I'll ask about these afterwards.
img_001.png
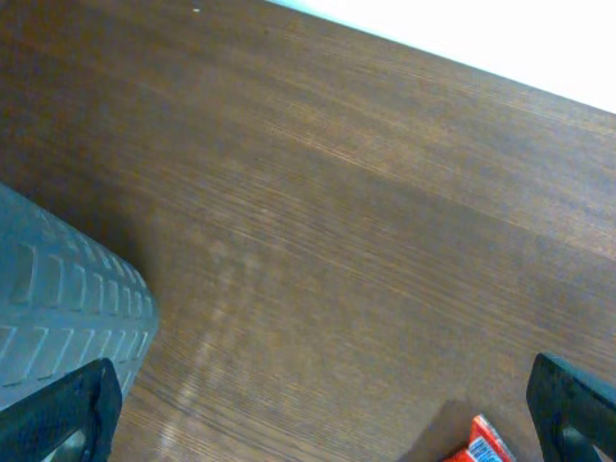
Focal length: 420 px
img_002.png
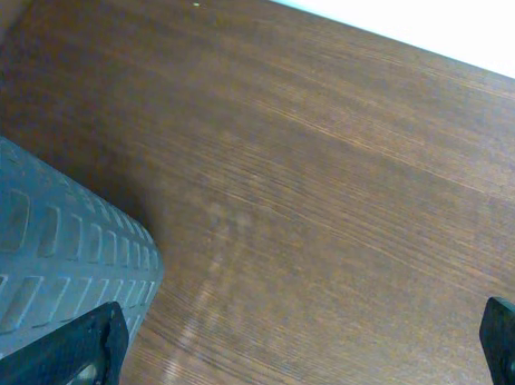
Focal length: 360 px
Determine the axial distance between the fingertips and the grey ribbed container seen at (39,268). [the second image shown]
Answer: About 2.8 inches.
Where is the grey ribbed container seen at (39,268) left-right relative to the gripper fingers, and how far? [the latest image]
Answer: Should be 5.2 inches left.
